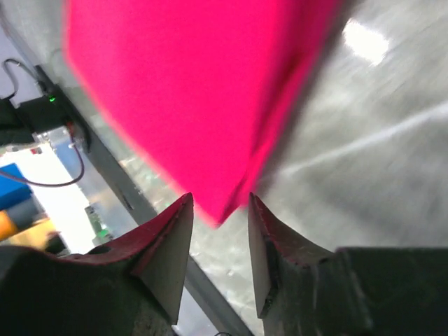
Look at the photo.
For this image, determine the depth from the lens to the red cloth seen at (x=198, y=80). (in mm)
About 152 mm
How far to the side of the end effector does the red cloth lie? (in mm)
Left: 12 mm
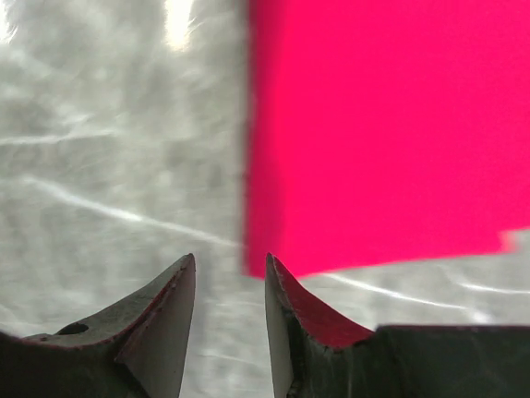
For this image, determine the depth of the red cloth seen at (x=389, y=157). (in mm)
About 223 mm
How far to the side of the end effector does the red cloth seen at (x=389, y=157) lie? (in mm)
Right: 95 mm
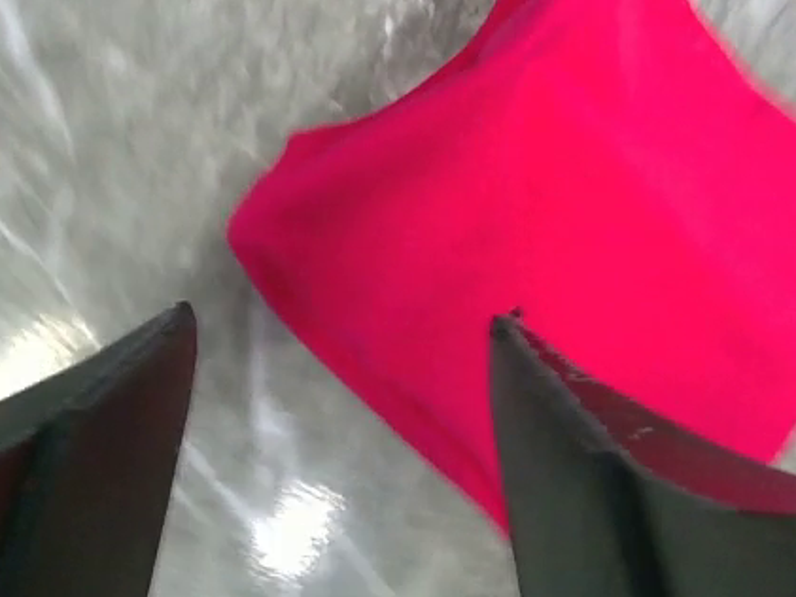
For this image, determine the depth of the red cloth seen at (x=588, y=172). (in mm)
About 262 mm
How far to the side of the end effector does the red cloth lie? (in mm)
Right: 82 mm
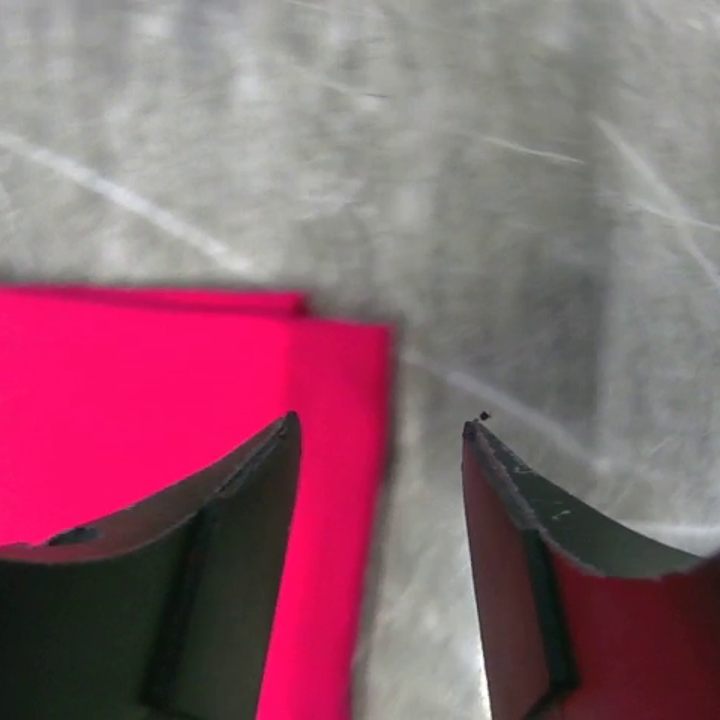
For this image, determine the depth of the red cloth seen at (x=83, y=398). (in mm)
About 234 mm
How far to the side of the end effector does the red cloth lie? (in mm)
Left: 123 mm
